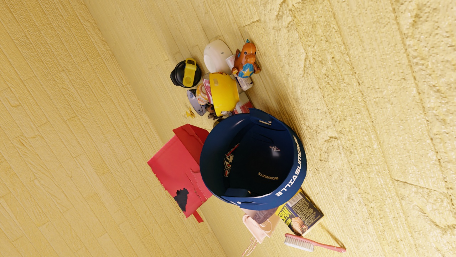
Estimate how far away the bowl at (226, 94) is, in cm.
86.5
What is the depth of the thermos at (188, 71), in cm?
118.5
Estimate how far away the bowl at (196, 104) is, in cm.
125.0
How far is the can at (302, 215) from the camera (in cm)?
95.5
